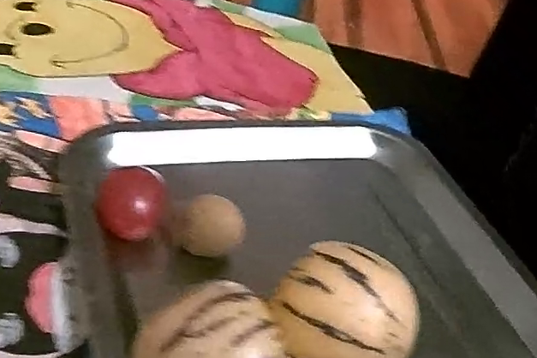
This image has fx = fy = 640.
If the robot picked up the cartoon-printed cloth at 143,40, which way would it have to carry it in the image to reach the brown round fruit at 210,226, down or up?
Down.
which direction in depth does the cartoon-printed cloth at 143,40 travel to get to the brown round fruit at 210,226: farther from the camera or closer to it?
Closer.
Is the brown round fruit at 210,226 narrow enough for the fingers, given they open to 6.8 centimetres?
Yes.
